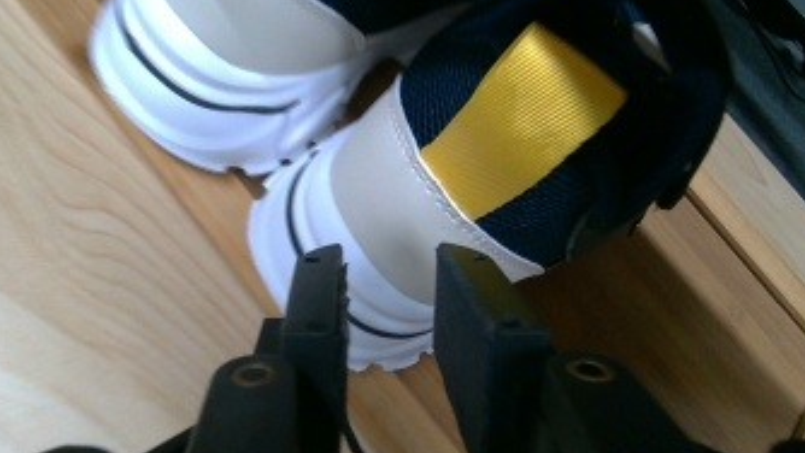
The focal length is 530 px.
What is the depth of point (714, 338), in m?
0.242
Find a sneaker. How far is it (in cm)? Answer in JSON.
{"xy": [463, 167], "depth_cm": 12.4}
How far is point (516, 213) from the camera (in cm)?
12.6
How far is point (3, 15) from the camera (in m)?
0.184
